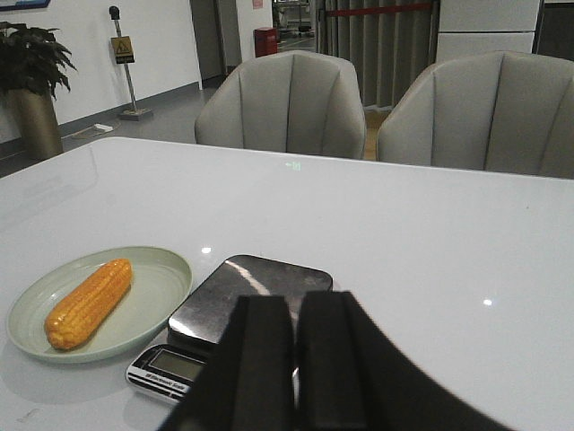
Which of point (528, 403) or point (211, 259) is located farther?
point (211, 259)

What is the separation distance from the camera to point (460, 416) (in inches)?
2.56

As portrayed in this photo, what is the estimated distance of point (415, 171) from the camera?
2.803 feet

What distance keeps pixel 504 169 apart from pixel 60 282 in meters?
0.98

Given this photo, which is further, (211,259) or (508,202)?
(508,202)

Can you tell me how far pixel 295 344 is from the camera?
0.10 m

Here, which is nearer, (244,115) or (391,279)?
(391,279)

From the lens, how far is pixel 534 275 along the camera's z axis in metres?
0.54

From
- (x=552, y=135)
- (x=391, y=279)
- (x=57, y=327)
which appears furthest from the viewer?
(x=552, y=135)

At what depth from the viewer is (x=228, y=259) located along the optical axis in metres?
0.54

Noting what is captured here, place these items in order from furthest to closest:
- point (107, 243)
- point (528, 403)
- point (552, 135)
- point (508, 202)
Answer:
point (552, 135) > point (508, 202) > point (107, 243) > point (528, 403)

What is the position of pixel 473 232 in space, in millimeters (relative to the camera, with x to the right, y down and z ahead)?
(271, 39, 639)

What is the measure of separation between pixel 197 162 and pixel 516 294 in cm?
67.1

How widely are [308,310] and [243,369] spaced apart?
24 mm

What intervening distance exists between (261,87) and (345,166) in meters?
0.51

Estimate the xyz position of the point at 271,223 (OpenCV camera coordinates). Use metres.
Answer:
(-0.021, 0.029, 0.697)

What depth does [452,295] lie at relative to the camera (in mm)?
516

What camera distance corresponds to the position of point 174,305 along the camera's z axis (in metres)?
0.51

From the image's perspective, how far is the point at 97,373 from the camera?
43.8 cm

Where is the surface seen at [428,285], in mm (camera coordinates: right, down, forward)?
(173, 97, 534)

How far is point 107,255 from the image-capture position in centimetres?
58.8

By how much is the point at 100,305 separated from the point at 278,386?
455 mm

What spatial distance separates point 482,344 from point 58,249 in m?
0.58
